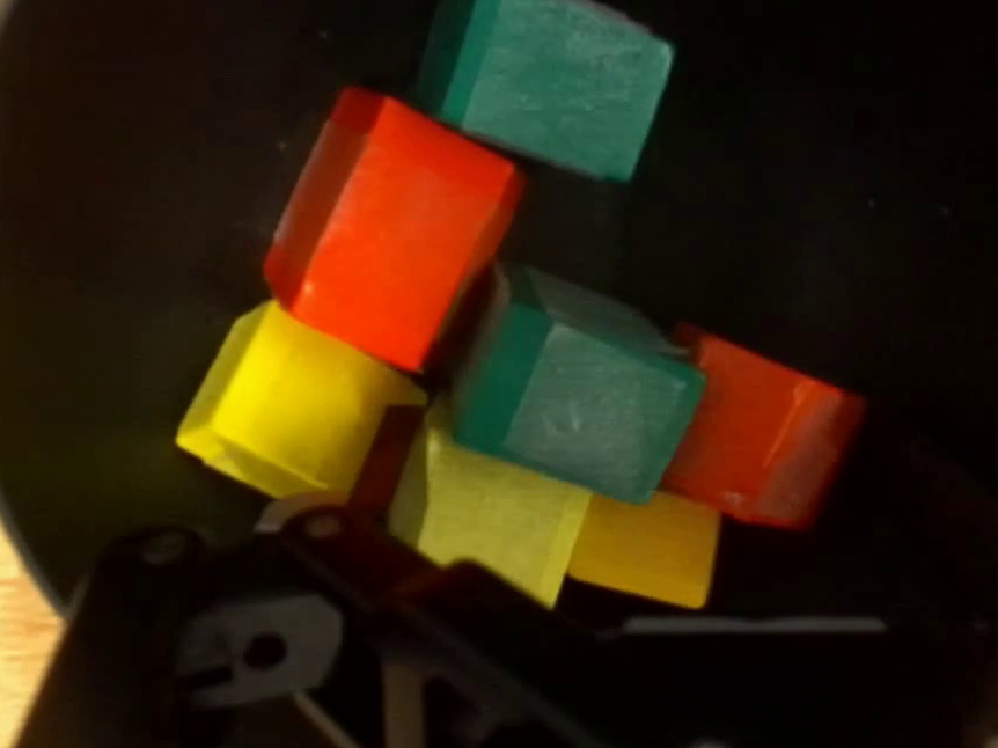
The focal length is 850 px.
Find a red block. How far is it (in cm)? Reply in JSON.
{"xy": [398, 227], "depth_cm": 14.4}
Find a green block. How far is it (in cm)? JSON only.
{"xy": [560, 77], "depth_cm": 13.8}
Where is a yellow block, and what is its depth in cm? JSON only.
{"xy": [299, 402], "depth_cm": 15.4}
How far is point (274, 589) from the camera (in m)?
0.11
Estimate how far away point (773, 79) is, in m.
0.17
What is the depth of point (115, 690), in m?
0.08
